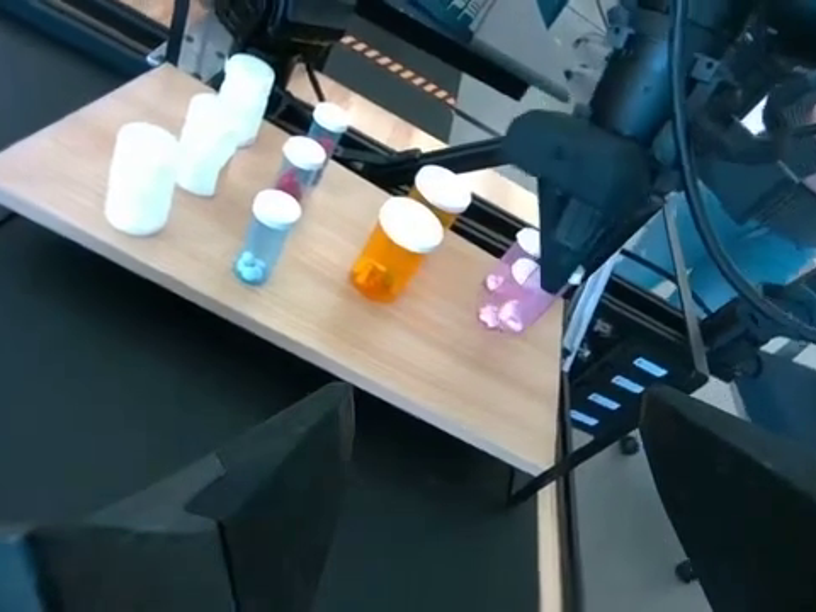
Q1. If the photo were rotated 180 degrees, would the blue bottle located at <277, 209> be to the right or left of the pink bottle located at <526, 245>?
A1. right

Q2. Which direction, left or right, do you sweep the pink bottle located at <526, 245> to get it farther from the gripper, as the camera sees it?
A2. right

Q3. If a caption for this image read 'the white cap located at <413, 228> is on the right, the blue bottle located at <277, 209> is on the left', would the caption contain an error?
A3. no

